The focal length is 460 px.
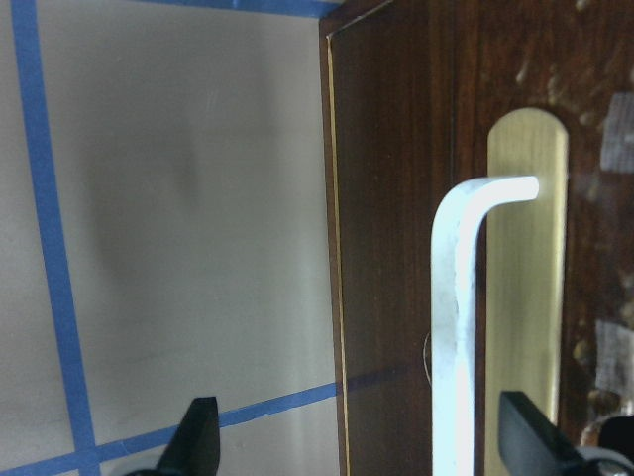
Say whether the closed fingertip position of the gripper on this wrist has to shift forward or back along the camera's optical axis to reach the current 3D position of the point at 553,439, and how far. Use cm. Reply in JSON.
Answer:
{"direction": "back", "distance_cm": 4.6}

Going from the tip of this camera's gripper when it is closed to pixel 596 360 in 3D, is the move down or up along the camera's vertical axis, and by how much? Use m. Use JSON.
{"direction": "up", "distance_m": 0.022}

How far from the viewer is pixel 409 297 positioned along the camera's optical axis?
8.57 inches

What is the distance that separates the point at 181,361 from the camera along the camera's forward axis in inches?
10.25

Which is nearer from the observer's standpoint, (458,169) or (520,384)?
(520,384)

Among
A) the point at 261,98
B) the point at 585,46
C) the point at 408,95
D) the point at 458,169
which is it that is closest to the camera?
the point at 585,46

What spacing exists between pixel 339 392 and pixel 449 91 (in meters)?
0.20

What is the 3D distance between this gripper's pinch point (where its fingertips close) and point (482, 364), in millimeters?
50

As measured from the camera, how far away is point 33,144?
21.6 centimetres

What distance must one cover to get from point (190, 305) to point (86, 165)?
0.09 m

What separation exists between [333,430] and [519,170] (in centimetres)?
23.1

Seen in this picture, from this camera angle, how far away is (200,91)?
0.805 feet

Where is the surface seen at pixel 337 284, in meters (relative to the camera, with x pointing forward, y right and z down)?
(0.286, 0.011, 0.028)

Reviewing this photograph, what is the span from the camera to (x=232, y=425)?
0.28 m

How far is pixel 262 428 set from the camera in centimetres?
28.8

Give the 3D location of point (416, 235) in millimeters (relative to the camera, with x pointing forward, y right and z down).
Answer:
(207, 44, -2)

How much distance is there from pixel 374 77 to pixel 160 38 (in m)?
0.11

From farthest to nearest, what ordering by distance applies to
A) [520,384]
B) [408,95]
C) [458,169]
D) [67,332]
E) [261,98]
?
[261,98]
[67,332]
[408,95]
[458,169]
[520,384]

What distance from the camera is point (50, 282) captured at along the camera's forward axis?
227mm

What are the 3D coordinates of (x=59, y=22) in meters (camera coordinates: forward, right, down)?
(0.215, -0.122, -0.102)

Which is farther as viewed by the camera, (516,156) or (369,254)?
(369,254)

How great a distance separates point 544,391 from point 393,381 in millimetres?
104

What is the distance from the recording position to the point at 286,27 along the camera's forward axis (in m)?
0.26

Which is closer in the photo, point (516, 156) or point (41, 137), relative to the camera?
point (516, 156)

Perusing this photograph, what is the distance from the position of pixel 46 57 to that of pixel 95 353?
148mm

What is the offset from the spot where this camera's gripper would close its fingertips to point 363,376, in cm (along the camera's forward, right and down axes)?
(11.1, 1.3, 2.3)

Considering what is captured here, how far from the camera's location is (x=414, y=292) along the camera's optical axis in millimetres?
214
